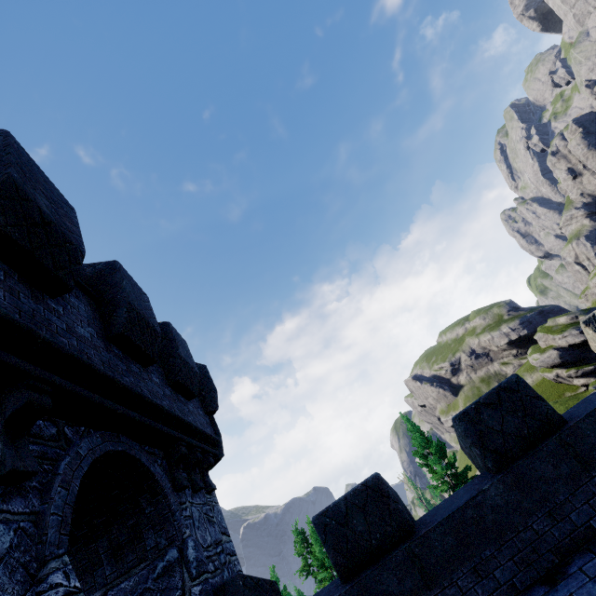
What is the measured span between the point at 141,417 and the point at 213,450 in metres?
4.18

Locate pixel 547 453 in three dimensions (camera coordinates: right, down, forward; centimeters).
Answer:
(359, 225, 429)

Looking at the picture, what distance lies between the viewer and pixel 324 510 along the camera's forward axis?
491cm

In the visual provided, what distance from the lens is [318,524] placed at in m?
4.84

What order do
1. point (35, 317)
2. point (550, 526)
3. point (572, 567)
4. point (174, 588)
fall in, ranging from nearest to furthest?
point (35, 317) < point (572, 567) < point (550, 526) < point (174, 588)

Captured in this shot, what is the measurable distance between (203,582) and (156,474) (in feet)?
5.98

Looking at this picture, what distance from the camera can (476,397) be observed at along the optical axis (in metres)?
70.3

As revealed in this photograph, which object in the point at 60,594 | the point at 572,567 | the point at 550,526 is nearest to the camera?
the point at 60,594

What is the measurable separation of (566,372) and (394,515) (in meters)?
57.4

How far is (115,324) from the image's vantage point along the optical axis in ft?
16.8

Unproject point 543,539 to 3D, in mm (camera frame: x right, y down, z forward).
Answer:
(3241, 3191, 3936)

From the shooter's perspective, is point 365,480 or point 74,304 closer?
point 74,304

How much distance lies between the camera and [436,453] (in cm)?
3081

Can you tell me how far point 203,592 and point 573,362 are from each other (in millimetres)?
59391

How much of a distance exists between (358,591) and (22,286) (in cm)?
591

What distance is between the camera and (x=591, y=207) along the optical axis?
79.4 metres

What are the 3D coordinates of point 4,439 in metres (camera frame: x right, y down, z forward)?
(-2.68, 1.29, 2.72)

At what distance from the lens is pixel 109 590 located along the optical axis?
15.7ft

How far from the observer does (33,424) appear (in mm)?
3051

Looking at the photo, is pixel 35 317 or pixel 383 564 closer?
pixel 35 317

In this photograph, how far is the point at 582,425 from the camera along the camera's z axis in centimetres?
432

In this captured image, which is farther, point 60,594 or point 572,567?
point 572,567

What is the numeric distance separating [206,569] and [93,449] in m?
3.02
